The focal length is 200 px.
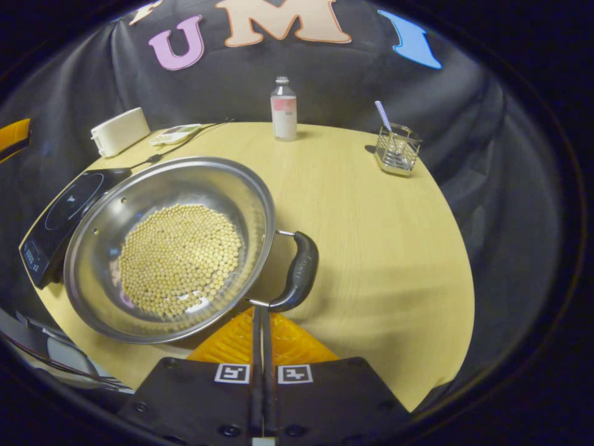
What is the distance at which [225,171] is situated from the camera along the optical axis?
235 mm

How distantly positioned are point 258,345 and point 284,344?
0.015 metres

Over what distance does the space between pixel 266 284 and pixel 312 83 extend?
0.615 m

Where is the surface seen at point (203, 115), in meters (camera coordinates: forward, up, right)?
(0.584, 0.470, -0.331)

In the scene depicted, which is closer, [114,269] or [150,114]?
[114,269]

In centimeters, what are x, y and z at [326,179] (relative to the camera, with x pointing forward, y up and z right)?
(35.4, 9.0, 5.6)

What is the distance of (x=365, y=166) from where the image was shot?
0.400 meters

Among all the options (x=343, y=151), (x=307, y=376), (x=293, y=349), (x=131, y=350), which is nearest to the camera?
(x=307, y=376)

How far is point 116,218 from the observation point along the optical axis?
202mm

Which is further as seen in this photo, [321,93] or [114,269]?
[321,93]

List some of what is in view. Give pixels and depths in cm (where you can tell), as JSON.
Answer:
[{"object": "pot", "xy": [113, 204], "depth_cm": 19.8}, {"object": "cooktop", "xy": [65, 216]}]

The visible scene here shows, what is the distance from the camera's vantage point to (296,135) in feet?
1.635

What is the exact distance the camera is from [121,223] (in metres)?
0.209

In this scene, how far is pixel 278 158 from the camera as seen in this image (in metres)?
0.401

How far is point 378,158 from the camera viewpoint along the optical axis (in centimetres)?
39.5

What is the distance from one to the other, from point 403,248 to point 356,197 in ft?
0.403

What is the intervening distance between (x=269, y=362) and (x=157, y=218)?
0.273 metres

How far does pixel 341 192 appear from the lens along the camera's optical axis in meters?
0.329
